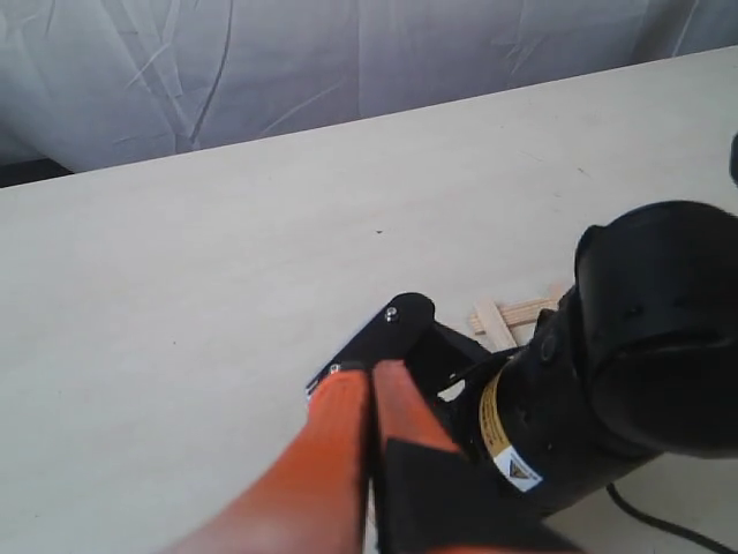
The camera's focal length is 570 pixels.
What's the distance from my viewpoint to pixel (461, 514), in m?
Approximately 0.067 metres.
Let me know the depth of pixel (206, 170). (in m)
Approximately 0.636 metres.
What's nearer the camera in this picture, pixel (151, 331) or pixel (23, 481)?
Pixel (23, 481).
